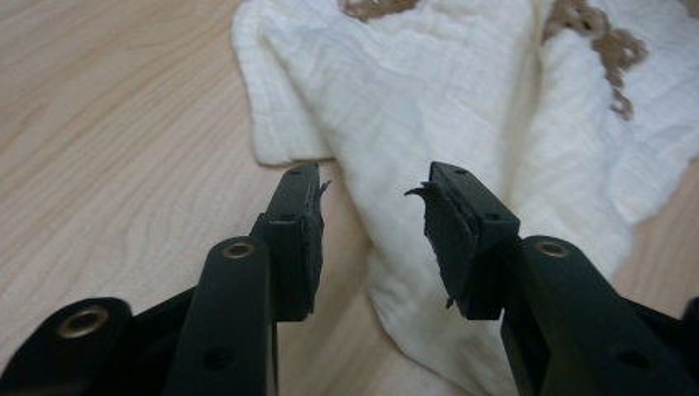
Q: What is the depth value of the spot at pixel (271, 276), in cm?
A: 7.1 cm.
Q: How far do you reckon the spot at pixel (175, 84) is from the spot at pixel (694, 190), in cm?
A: 24.5 cm.
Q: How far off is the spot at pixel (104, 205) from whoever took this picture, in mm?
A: 139 mm.
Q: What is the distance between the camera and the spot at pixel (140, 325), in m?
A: 0.063 m.
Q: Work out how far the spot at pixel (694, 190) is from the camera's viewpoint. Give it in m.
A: 0.165 m.
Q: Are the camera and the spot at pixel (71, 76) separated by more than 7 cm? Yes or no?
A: Yes.
